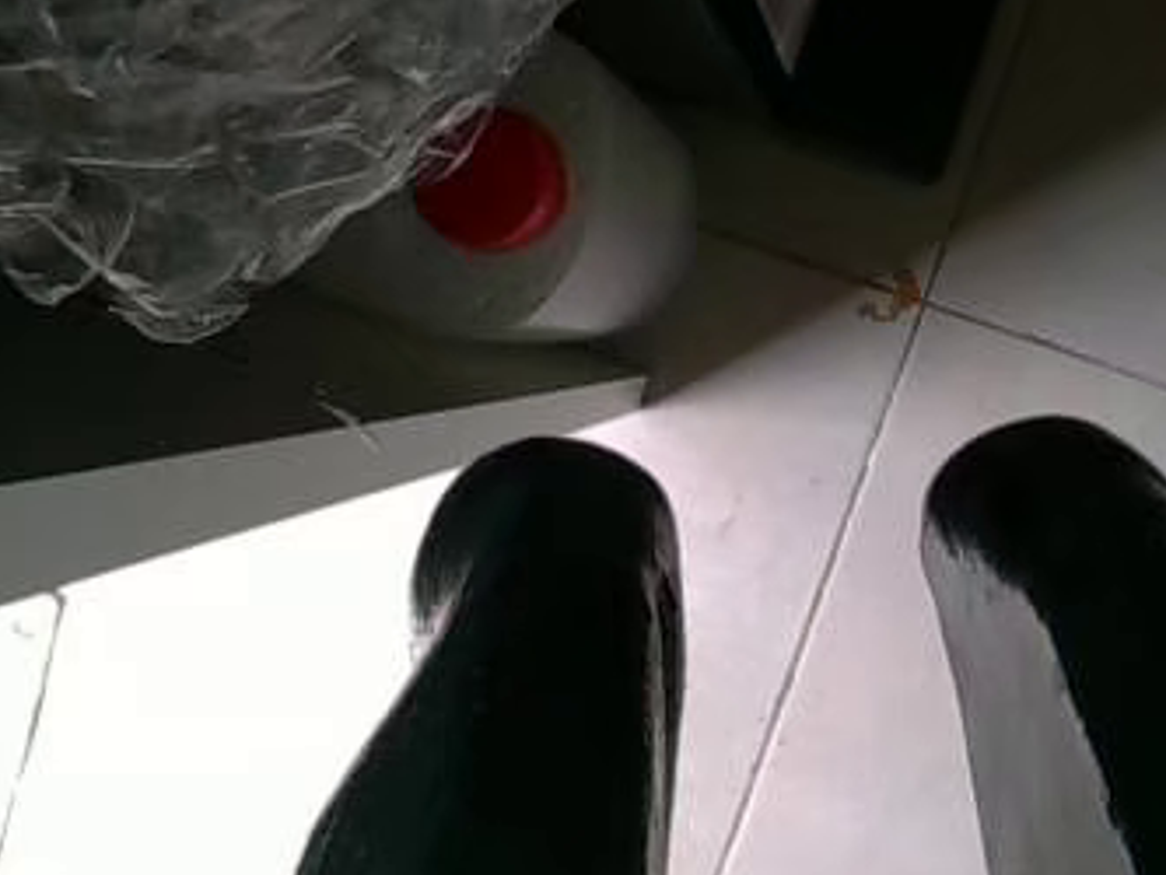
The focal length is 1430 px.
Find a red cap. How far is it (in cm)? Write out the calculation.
Pixel: (523, 215)
Opposite edges: (448, 241), (555, 139)
Size in pixels = √((555 - 448)² + (241 - 139)²) = 148 px
Actual size ≈ 4.2 cm
Depth = focal length · actual size / size in pixels = 1430 · 4.2 / 148 = 40.6 cm
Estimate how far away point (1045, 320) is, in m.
0.625
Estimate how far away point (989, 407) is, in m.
0.633
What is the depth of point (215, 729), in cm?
70.8
